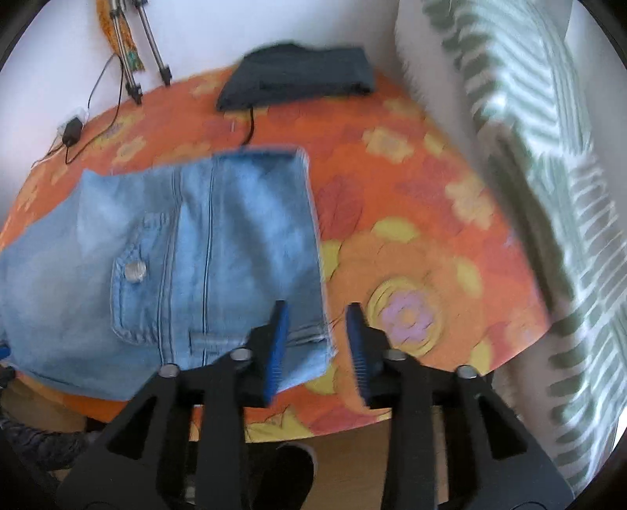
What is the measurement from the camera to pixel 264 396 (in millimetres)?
61

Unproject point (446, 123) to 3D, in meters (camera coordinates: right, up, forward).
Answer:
(0.215, 0.205, 0.315)

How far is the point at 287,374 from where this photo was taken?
124 mm

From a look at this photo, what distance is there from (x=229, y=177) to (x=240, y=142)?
0.371ft

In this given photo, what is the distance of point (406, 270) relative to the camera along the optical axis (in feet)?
0.62

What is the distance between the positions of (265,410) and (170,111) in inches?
17.92

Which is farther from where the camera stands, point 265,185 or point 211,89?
point 211,89

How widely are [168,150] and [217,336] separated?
26.1cm

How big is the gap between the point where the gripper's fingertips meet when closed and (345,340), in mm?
46

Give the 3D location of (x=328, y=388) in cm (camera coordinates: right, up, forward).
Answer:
(0.9, -9.2, 14.2)

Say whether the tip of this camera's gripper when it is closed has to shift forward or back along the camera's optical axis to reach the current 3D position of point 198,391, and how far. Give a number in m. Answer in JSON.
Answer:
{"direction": "back", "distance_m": 0.070}

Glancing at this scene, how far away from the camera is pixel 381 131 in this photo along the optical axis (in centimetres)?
28.5

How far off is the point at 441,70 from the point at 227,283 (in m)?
0.46

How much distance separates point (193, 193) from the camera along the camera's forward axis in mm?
175

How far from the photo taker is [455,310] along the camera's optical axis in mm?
170

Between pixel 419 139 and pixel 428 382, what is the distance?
310 millimetres

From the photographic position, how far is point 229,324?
0.475 ft

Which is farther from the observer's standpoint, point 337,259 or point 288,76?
point 288,76

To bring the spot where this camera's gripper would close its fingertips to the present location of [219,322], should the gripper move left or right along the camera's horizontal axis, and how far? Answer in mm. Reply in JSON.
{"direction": "left", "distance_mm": 63}

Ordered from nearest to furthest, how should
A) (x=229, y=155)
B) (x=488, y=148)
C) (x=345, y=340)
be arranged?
(x=345, y=340)
(x=229, y=155)
(x=488, y=148)

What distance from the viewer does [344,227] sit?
0.21m

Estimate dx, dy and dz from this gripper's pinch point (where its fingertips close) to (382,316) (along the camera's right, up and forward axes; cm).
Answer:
(4.9, -1.3, 4.0)

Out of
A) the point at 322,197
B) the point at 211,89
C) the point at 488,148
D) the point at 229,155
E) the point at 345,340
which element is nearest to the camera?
the point at 345,340

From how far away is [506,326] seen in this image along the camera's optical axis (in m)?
0.16

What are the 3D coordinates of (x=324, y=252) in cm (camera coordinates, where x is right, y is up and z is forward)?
(0.8, -0.2, 19.4)

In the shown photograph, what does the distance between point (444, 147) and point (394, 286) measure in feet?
0.76

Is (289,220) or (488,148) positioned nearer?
(289,220)
